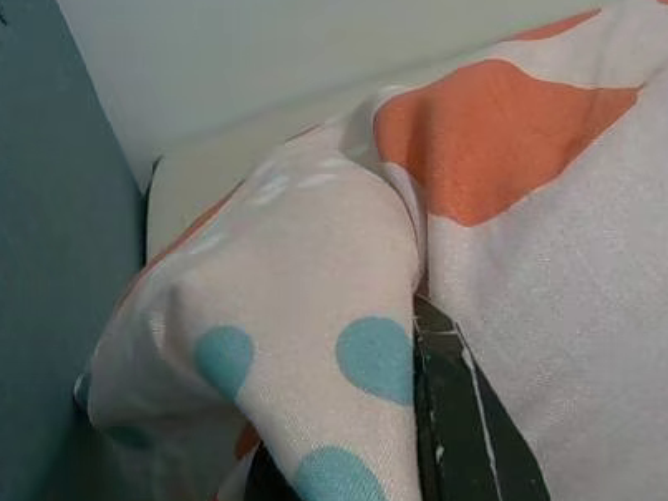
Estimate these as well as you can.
Check which of the spot at 348,12 and the spot at 398,408 is farther from the camera. The spot at 348,12.
Estimate the distance between the camera and the spot at 198,325. 8.7 cm.
Judging by depth only, is the spot at 340,413 nearer to the viewer than the spot at 605,317? (Y/N) Y.
Determine whether the spot at 198,140 is positioned at a distance of less than 41 cm from the camera. (Y/N) N.
Please compute the straight-line distance between the spot at 605,317 and the spot at 198,140. 86.3 cm.
